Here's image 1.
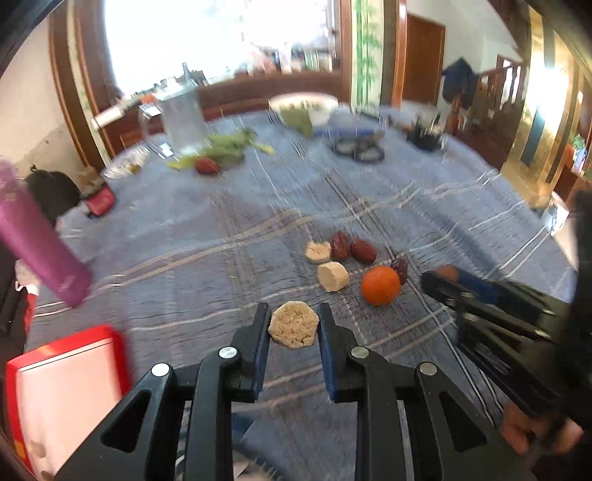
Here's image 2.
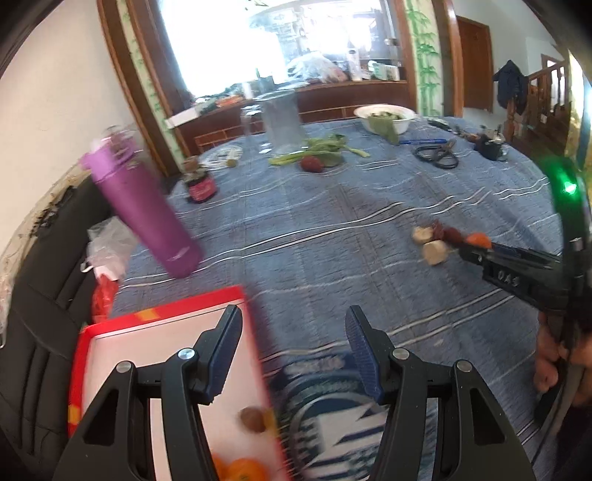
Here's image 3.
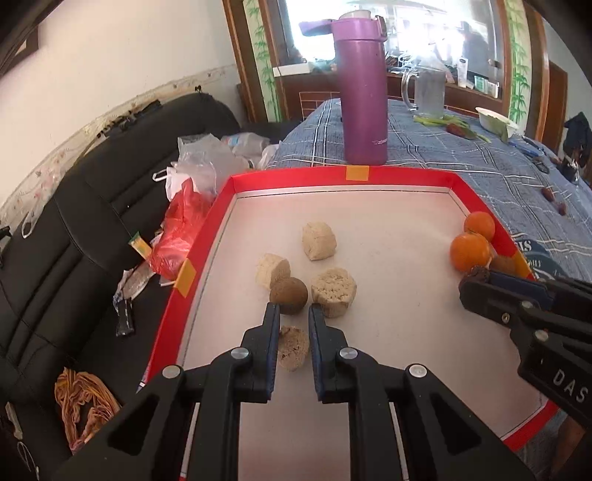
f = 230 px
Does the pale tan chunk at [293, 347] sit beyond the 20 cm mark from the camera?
No.
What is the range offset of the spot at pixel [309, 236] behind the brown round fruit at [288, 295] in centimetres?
3 cm.
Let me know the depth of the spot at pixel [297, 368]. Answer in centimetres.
11 cm.
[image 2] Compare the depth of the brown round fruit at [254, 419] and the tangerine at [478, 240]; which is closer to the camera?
The brown round fruit.
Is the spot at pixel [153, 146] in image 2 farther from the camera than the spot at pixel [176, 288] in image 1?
Yes.
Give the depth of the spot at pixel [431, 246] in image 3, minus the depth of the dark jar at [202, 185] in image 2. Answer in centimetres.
-23 cm.
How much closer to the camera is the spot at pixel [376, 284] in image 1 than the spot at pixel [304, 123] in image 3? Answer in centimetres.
25 cm.
